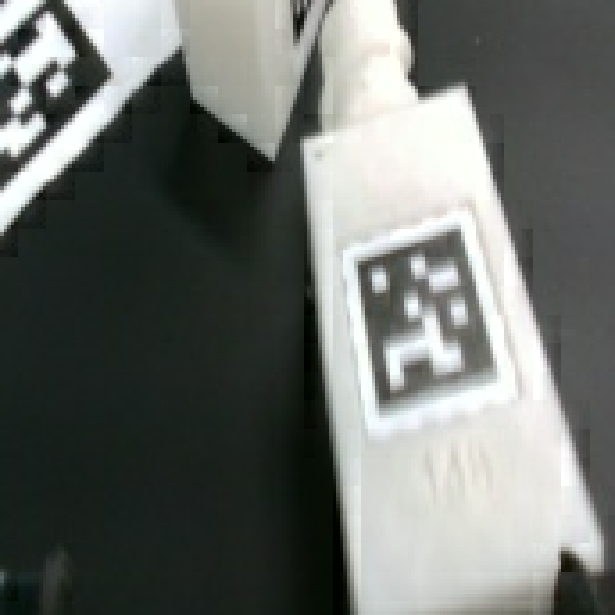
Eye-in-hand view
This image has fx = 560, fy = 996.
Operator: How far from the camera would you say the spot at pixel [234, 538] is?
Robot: 12.7 cm
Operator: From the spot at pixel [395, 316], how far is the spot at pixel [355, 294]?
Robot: 0.8 cm
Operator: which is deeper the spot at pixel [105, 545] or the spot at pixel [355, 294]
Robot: The spot at pixel [105, 545]
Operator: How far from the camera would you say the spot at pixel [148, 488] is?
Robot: 13.4 cm
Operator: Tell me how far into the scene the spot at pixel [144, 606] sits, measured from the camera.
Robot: 12.3 cm
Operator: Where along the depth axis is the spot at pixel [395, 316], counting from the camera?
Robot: 10.1 cm
